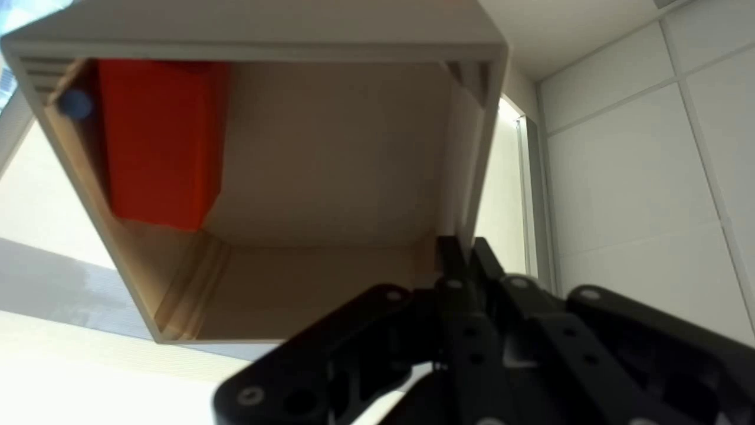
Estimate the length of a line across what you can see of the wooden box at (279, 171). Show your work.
Physical span: about 13.0 cm
Edge pixels: (66, 171), (484, 171)
Span in pixels = 484 - 66 = 418 px
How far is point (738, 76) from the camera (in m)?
1.397
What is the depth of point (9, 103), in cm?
69.6
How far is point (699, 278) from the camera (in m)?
1.291
